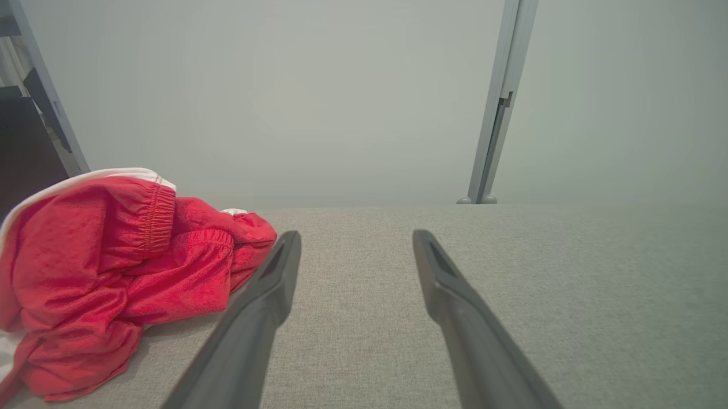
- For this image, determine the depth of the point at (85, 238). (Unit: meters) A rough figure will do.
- About 0.19 meters from the camera.
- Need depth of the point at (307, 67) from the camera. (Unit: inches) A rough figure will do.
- I'd say 24 inches.
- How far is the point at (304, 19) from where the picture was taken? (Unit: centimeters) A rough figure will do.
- I'd say 58 centimeters.
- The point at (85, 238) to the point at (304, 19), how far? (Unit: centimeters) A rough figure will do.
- approx 56 centimeters
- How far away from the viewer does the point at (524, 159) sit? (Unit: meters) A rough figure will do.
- Roughly 0.74 meters.
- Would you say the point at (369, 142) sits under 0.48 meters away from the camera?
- No.
